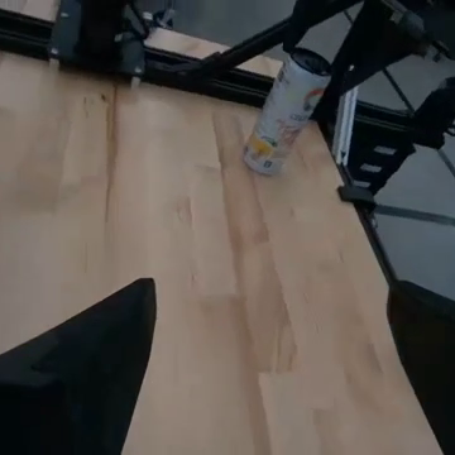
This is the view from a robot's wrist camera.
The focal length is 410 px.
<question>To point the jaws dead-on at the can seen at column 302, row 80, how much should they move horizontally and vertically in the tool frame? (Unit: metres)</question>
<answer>right: 0.052 m, then up: 0.059 m</answer>
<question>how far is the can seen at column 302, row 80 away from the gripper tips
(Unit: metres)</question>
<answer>0.396 m</answer>
